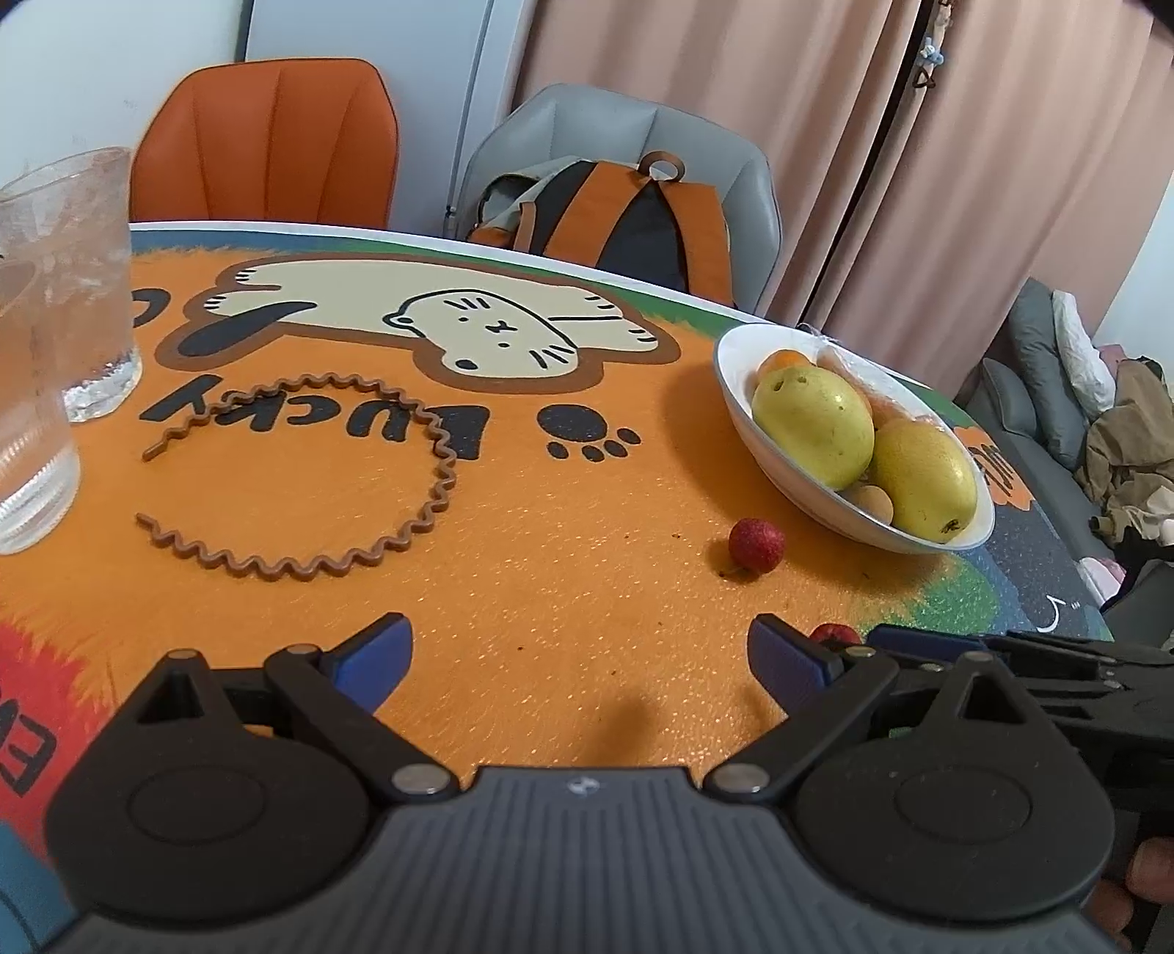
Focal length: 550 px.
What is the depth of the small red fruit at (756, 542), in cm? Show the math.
Real size ≈ 2.2 cm
Endpoints: (748, 568), (764, 520)
Size in pixels = sqrt((764 - 748)^2 + (568 - 520)^2) = 51 px
Depth = focal length * real size / size in pixels = 550 * 2.2 / 51 = 23.7 cm
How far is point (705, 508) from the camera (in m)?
0.26
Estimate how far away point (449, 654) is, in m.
0.17
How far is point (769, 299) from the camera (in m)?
1.53
